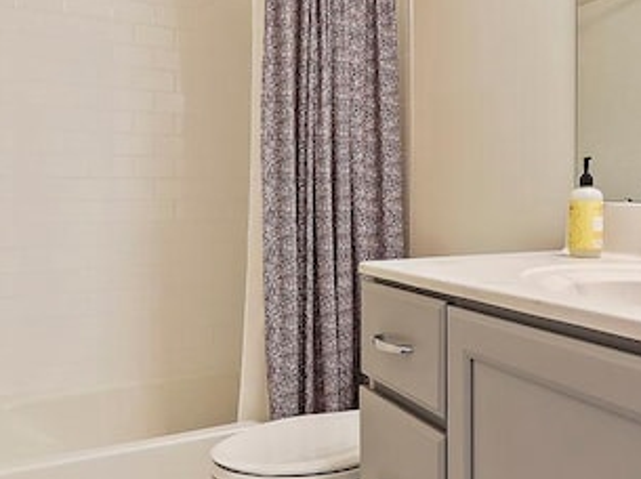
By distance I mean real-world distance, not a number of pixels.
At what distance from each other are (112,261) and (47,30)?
825 mm

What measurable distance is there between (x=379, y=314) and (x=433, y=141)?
92 centimetres

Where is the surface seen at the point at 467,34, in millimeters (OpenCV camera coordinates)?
(412, -571, 1745)

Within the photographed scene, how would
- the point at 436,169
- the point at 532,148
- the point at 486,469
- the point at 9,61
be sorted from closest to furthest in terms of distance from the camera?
the point at 486,469 → the point at 532,148 → the point at 436,169 → the point at 9,61

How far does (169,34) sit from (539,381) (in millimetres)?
2138

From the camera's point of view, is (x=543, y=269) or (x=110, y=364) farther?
(x=110, y=364)

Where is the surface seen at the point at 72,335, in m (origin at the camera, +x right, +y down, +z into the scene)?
(-0.83, 0.32, 2.44)

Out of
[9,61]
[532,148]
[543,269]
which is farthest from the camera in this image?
[9,61]

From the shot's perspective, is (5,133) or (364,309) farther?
(5,133)

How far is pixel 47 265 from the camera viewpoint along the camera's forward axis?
2.40 m

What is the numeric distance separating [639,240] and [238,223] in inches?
66.3

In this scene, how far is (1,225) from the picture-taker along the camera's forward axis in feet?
7.66

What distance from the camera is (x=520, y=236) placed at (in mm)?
1605

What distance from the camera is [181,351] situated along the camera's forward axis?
8.48 feet

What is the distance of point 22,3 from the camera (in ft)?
7.61

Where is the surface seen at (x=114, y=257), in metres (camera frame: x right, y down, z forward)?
(-0.71, 0.05, 2.49)

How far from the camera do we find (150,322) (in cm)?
254

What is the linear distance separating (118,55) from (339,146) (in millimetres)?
986

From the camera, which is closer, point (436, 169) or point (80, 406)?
point (436, 169)

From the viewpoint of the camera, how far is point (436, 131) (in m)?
1.92

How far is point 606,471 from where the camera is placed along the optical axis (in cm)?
66

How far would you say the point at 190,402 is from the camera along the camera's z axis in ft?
8.43

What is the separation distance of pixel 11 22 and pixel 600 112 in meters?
1.94
